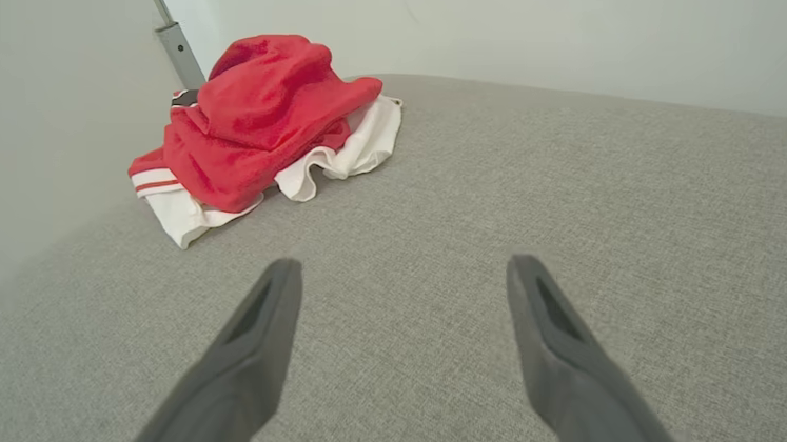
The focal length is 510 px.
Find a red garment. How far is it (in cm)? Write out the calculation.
Position in the image: (274, 105)
Edges: (201, 203), (316, 44)
Size in the image = √((316 - 201)² + (203 - 44)²) = 196 px
Actual size ≈ 15.0 cm
Depth = focal length × actual size / size in the image = 510 × 15.0 / 196 = 39.0 cm
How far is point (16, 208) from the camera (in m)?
0.861
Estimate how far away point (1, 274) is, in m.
0.866
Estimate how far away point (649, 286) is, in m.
0.216
